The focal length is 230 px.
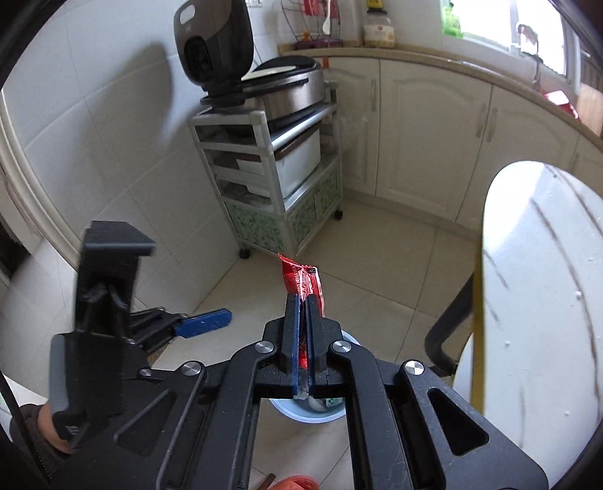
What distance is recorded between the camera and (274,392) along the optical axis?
0.065m

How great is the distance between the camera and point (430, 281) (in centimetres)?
87.1

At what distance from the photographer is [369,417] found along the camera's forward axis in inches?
1.84

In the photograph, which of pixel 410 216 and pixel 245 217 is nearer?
pixel 245 217

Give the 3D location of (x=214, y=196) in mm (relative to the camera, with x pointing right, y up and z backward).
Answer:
(-330, 181, -860)

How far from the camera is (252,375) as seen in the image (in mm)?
65

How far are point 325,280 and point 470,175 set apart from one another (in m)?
0.778

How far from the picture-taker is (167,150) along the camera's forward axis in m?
0.617

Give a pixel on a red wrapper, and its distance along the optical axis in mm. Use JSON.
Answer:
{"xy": [302, 275], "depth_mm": 136}

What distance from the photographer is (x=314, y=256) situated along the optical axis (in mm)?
1059

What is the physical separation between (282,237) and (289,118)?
42.3 centimetres

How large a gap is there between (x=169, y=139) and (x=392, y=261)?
996 millimetres

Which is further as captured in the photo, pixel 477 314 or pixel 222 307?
pixel 222 307

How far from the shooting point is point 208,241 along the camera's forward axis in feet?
2.997

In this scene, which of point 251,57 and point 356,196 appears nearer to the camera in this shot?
point 251,57

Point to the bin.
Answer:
(339, 415)

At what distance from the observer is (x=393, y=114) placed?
0.777m

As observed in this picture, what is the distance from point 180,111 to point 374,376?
2.669 feet

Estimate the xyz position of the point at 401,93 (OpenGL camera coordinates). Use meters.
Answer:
(0.393, 0.568, -0.693)
